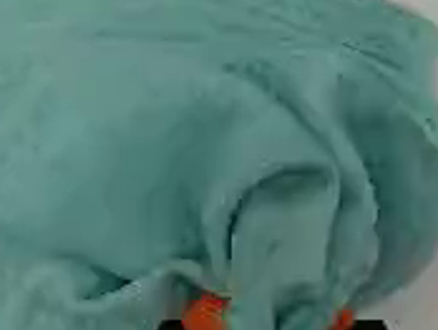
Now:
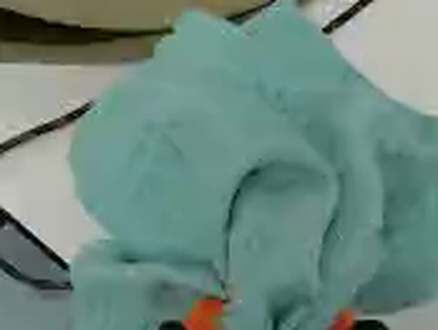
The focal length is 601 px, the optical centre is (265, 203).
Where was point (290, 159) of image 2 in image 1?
moved
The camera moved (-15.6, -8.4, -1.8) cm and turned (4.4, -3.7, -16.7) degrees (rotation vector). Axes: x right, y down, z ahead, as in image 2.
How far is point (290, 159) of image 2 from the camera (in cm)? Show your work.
In image 1: it moved, so can't triangulate
Depth by eye ~ 14.8 cm
